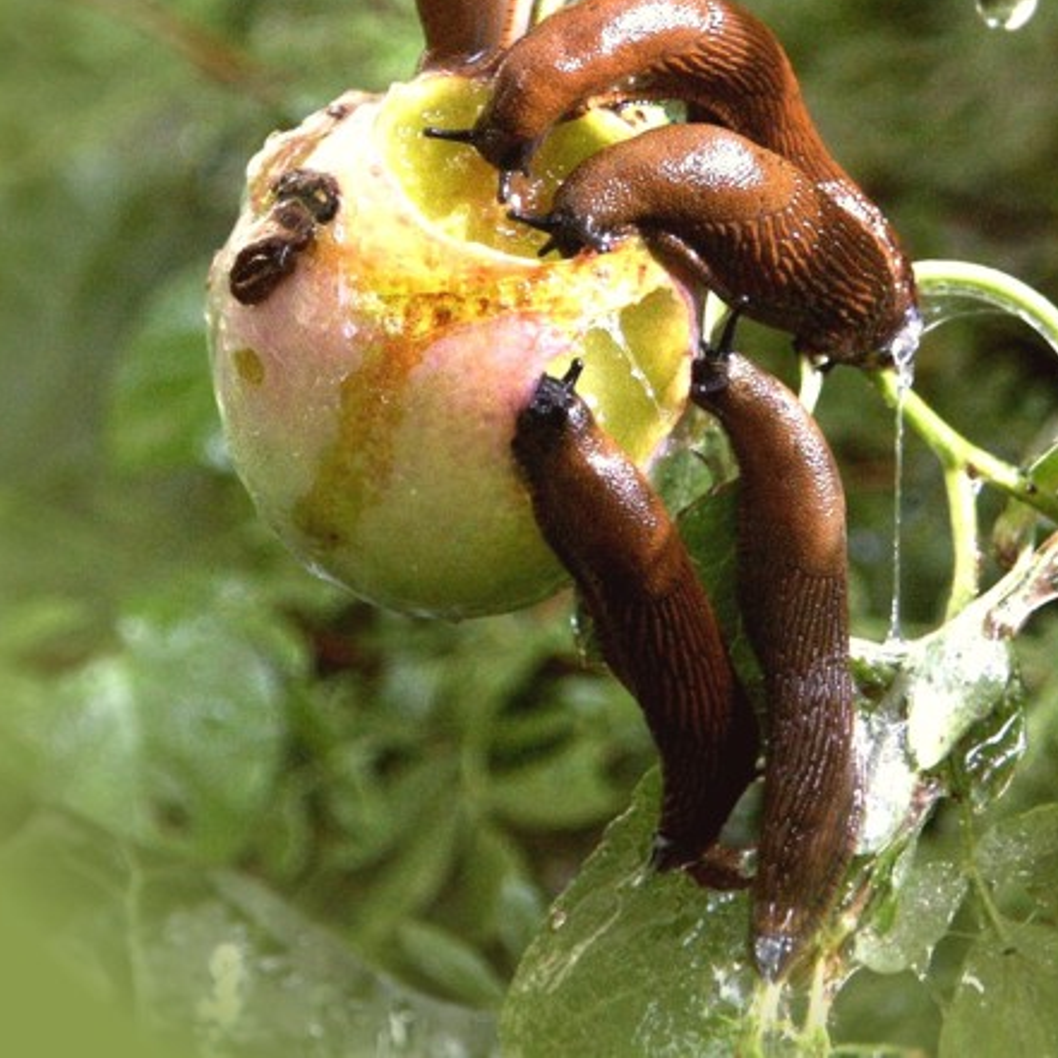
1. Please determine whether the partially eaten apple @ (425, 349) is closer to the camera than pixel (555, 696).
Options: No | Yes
Yes
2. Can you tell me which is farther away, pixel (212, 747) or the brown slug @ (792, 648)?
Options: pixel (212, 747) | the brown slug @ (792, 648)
pixel (212, 747)
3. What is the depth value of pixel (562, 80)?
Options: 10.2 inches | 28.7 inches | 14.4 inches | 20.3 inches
14.4 inches
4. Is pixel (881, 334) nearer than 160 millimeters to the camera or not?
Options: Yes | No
No
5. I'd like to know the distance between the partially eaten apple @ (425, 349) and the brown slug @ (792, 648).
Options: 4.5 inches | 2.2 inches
2.2 inches
